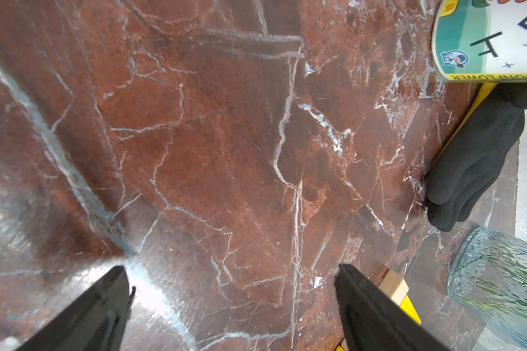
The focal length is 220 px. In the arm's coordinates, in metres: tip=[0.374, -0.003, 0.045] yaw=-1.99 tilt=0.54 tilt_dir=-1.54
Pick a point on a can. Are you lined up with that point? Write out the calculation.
Can: pixel (492, 39)
Spot straight below the gripper: (204, 234)
Gap right in the picture ≈ 0.196 m
Gap up in the picture ≈ 0.103 m
Picture right, in the arm's axes = (cos(yaw), sin(yaw)) = (cos(-1.99), sin(-1.99)) = (-0.407, -0.913)
Picture up, in the arm's axes = (-sin(yaw), cos(yaw)) = (0.913, -0.407)
Move = gap right × picture right + gap up × picture up = 0.196 × (-0.407, -0.913) + 0.103 × (0.913, -0.407) = (0.014, -0.221) m
New position = tip + move = (0.374, -0.003) + (0.014, -0.221) = (0.388, -0.224) m
Length of the move = √(0.014² + (-0.221)²) = 0.221 m
Lined up (within 0.02 m)? 0.221 ≥ 0.02, so no
